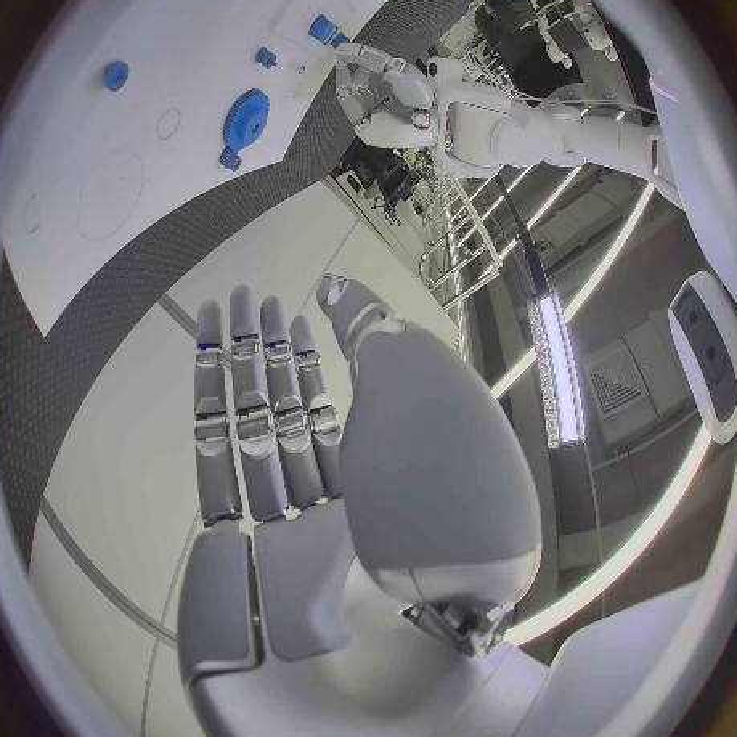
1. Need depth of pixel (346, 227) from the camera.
Approximately 107.4 cm
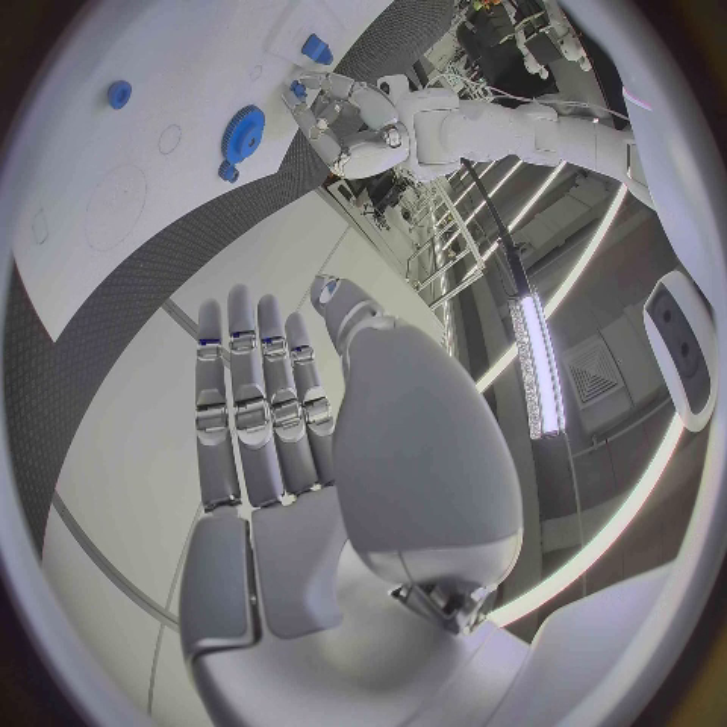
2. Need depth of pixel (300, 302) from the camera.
Approximately 103.9 cm
